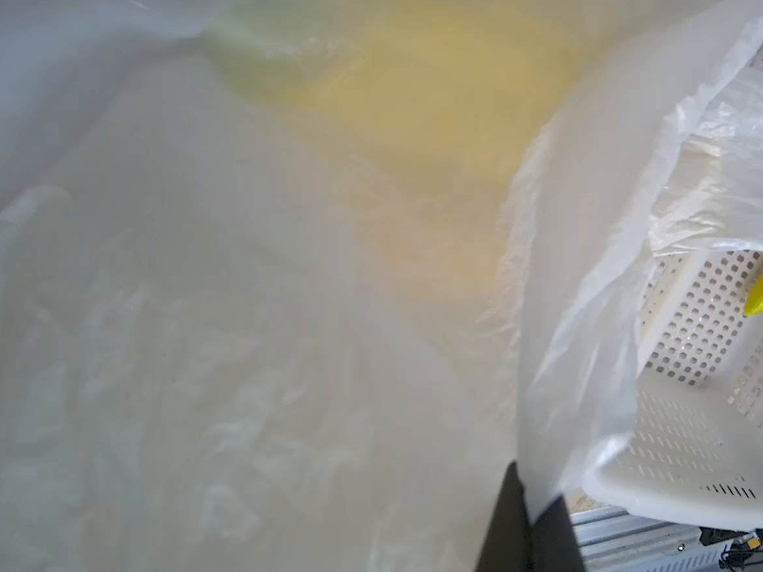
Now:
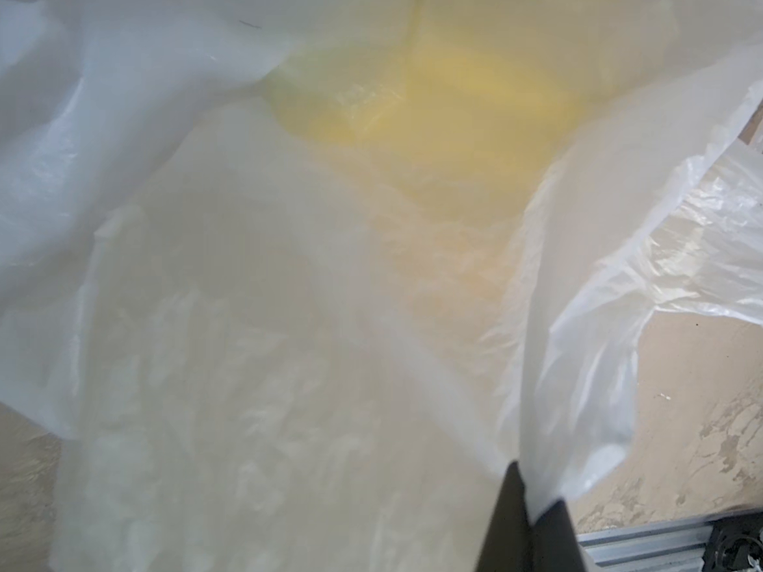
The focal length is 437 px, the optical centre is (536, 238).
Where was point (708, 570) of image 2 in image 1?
[705, 539]
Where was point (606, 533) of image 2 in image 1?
[605, 510]
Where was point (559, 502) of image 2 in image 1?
on the gripper
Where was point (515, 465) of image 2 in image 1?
on the gripper
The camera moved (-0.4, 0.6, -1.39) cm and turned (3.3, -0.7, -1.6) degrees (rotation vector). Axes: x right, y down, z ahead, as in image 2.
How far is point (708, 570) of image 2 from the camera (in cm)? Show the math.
Match in image 1: (705, 539)
Lens distortion: small, but non-square pixels can throw off triangulation
Estimated depth ≈ 50.7 cm
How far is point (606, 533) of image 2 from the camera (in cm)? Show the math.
Match in image 1: (605, 510)
Lens distortion: small, but non-square pixels can throw off triangulation
Estimated depth ≈ 43.6 cm
